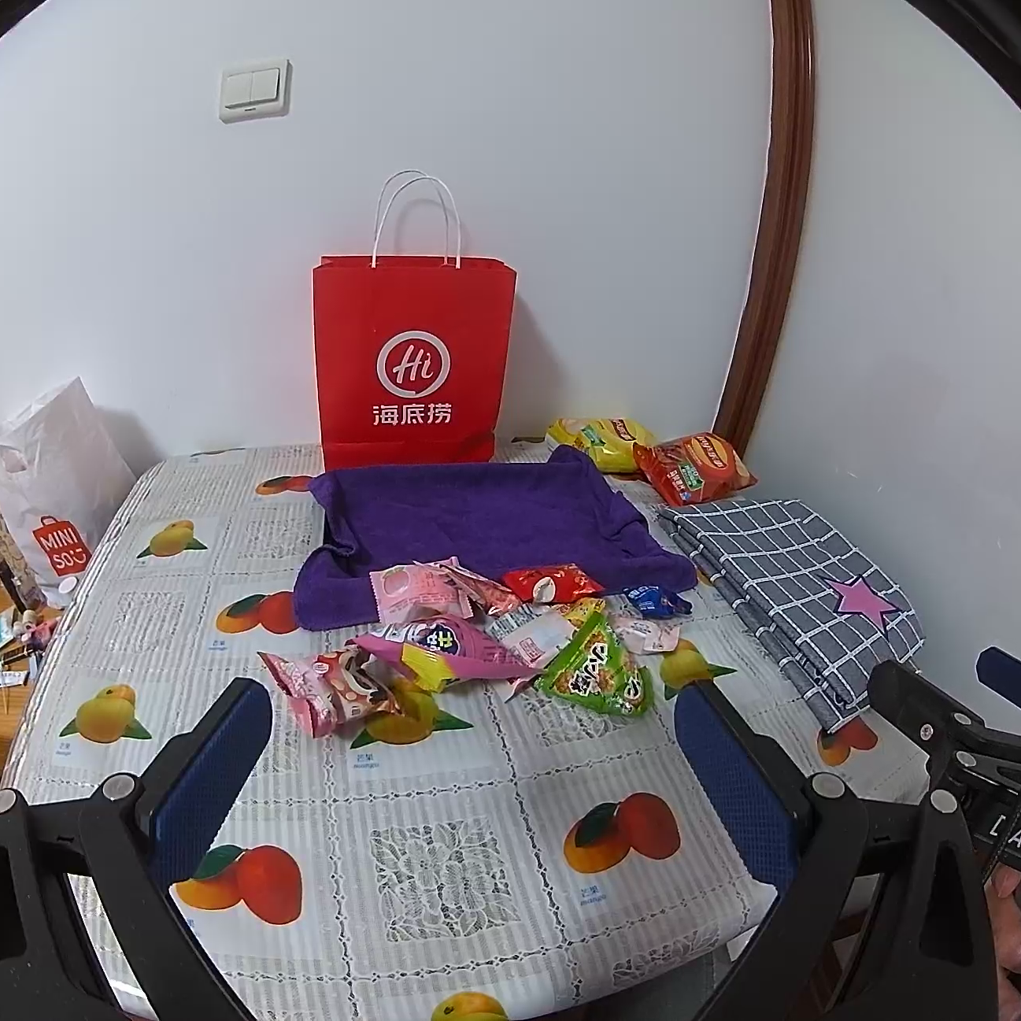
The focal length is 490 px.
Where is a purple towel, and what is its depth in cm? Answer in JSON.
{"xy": [502, 518], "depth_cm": 54.7}
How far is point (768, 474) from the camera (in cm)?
75.0
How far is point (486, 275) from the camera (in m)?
0.47
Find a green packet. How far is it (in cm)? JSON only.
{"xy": [593, 671], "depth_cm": 33.3}
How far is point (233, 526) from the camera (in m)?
0.50
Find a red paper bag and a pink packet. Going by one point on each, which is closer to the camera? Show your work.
Red paper bag: pixel (410, 333), depth ≈ 50.0 cm
Pink packet: pixel (405, 593), depth ≈ 37.6 cm
Compare the depths: 37.6 < 50.0
Closer: pink packet
